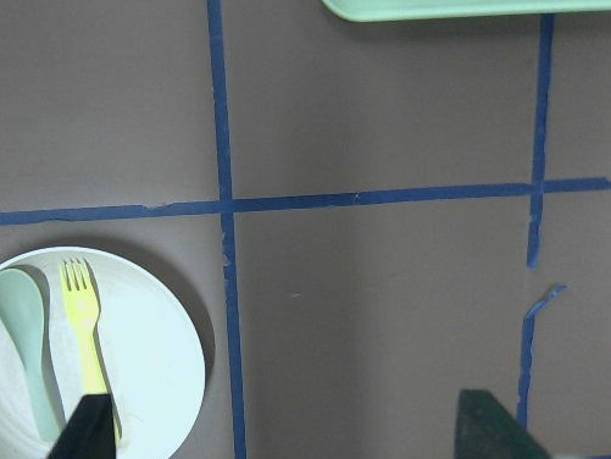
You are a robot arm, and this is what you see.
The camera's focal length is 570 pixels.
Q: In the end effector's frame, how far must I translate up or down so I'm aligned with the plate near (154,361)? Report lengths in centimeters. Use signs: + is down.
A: 9.7
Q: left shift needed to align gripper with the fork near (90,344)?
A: Yes.
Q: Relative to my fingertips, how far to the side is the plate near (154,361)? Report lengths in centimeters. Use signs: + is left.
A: 8.9
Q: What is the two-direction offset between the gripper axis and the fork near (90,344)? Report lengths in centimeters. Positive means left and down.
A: (13.8, 8.0)
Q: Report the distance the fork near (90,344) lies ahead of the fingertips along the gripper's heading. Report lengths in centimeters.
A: 27.8
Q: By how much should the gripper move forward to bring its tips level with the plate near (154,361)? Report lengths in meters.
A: 0.286
